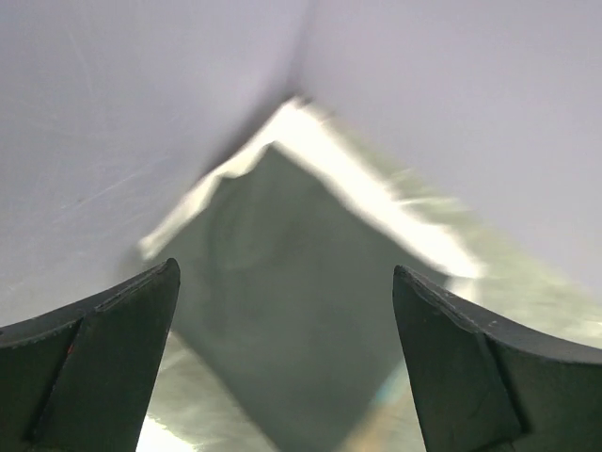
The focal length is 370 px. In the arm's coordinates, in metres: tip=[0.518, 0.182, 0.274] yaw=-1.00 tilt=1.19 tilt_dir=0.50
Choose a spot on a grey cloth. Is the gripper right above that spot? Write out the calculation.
Grey cloth: pixel (285, 306)
Spot straight below the gripper: (256, 309)
Gap right in the picture ≈ 0.025 m
Gap up in the picture ≈ 0.003 m
Picture right, in the arm's axes = (cos(yaw), sin(yaw)) = (cos(-1.00), sin(-1.00)) = (0.540, -0.841)
Picture up, in the arm's axes = (-sin(yaw), cos(yaw)) = (0.841, 0.540)
Move = gap right × picture right + gap up × picture up = 0.025 × (0.540, -0.841) + 0.003 × (0.841, 0.540) = (0.016, -0.019) m
Target = tip + move = (0.518, 0.182) + (0.016, -0.019) = (0.534, 0.163) m
Distance to move = √(0.016² + (-0.019)²) = 0.025 m
Lined up (within 0.02 m)? 0.025 ≥ 0.02, so no
